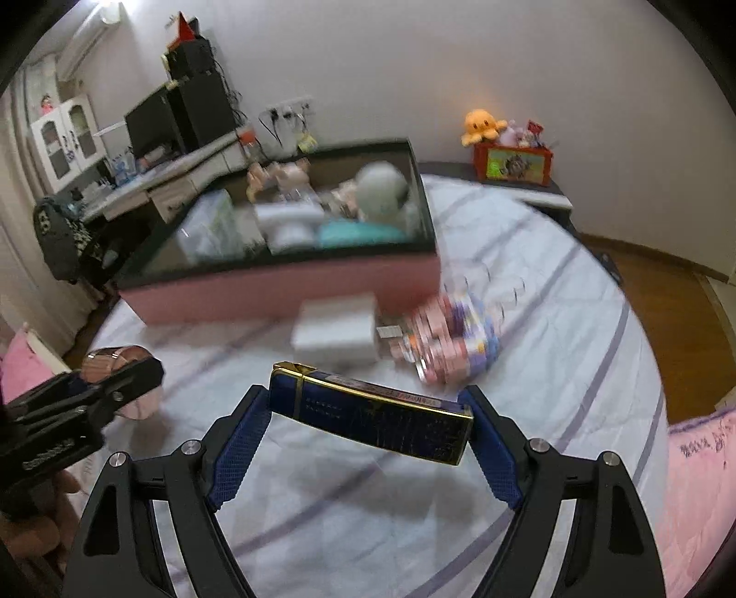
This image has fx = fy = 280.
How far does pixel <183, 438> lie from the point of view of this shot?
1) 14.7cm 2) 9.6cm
1)
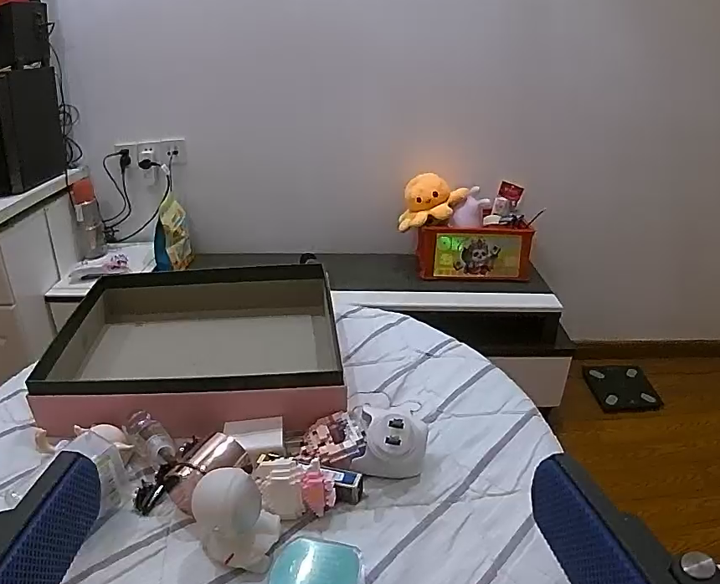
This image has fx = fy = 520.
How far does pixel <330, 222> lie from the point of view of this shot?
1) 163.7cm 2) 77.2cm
1)
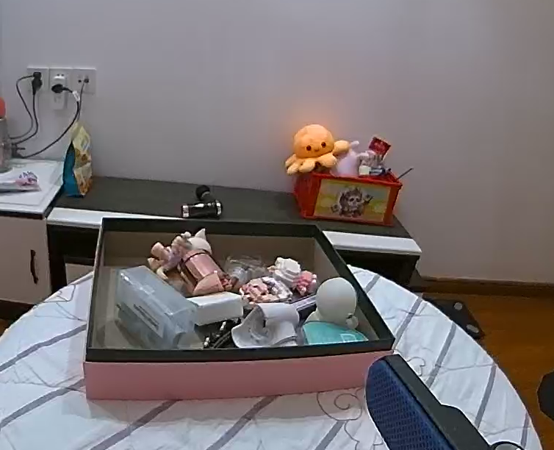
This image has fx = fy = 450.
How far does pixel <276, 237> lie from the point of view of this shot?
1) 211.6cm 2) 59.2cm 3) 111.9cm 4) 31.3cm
2)
